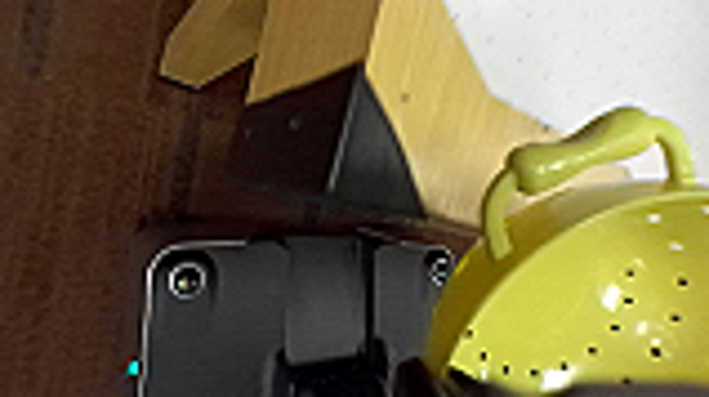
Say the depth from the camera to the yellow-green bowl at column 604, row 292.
Approximately 6.9 in.

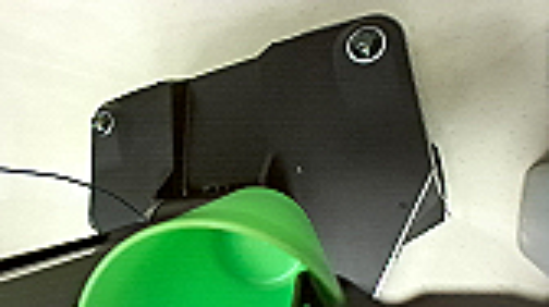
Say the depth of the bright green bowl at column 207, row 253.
Approximately 6.5 in.

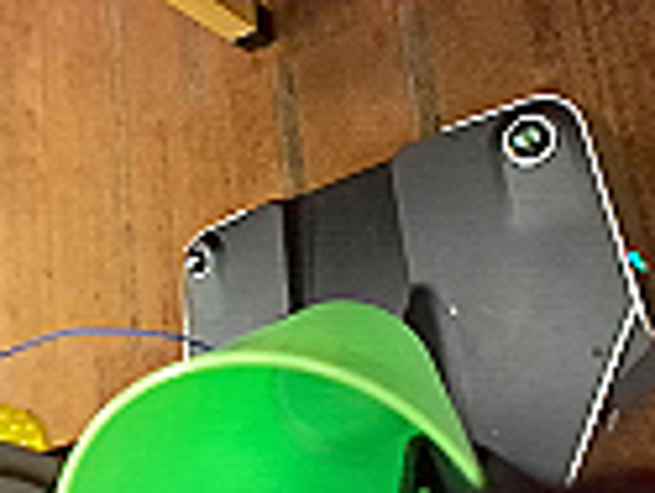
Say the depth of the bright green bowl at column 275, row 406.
Approximately 6.7 in.

